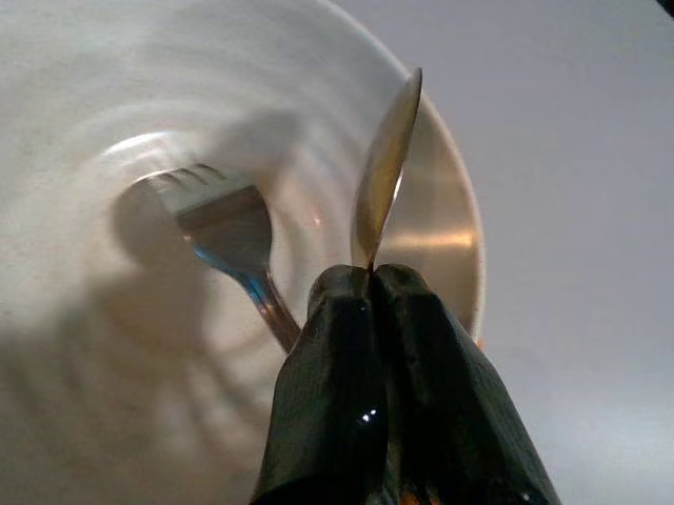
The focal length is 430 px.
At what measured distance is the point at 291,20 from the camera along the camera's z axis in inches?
5.02

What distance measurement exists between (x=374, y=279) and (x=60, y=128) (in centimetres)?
10.1

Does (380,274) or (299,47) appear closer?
(380,274)

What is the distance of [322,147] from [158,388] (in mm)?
93

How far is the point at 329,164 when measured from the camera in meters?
0.150

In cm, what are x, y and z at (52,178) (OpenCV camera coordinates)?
(-8.4, -2.1, 12.5)

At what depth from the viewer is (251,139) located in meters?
0.148

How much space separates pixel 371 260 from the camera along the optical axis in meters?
0.108

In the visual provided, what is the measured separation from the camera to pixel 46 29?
0.109m

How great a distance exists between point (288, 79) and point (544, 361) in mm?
163

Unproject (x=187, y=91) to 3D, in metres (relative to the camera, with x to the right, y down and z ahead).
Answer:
(-0.048, -0.050, 0.136)

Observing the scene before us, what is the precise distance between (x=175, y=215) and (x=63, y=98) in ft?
0.150

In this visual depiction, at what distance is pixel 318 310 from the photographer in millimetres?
76

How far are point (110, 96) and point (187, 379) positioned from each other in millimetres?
88

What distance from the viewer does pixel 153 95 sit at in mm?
133

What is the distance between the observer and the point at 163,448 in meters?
0.122

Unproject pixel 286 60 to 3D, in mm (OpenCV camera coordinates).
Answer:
(-16, -59, 135)

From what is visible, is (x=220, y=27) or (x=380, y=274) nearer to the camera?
(x=380, y=274)

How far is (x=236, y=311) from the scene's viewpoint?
140mm

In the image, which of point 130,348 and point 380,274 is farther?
point 130,348

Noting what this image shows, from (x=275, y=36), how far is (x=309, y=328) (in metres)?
0.098
